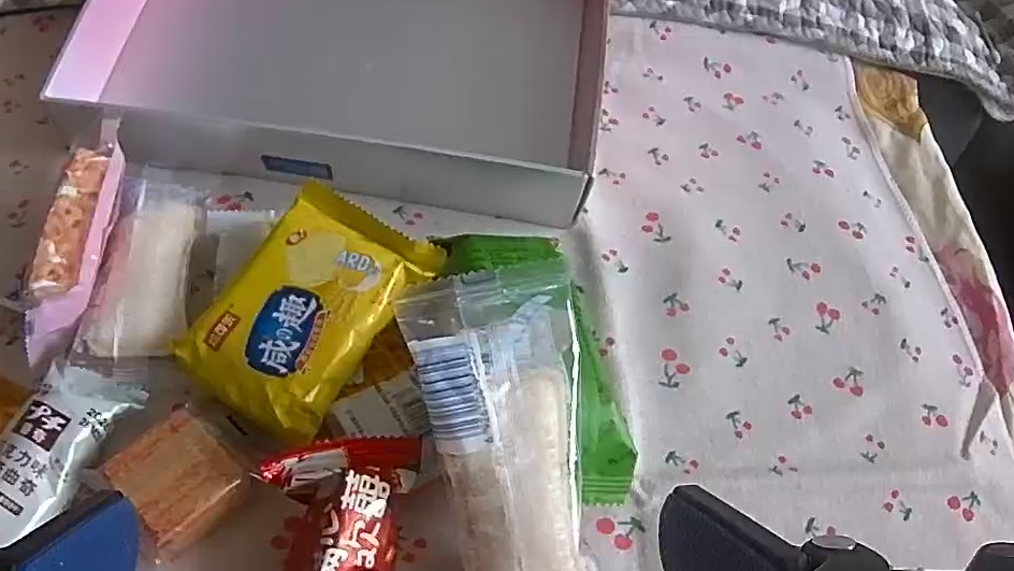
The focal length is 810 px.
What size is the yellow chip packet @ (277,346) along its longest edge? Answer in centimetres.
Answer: roughly 8.7 cm
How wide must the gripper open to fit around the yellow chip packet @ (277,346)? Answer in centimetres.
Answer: roughly 5.3 cm
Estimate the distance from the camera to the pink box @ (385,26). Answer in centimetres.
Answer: roughly 40.7 cm
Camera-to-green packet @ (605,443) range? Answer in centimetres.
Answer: roughly 25.0 cm
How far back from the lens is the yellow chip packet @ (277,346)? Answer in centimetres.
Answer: roughly 27.1 cm
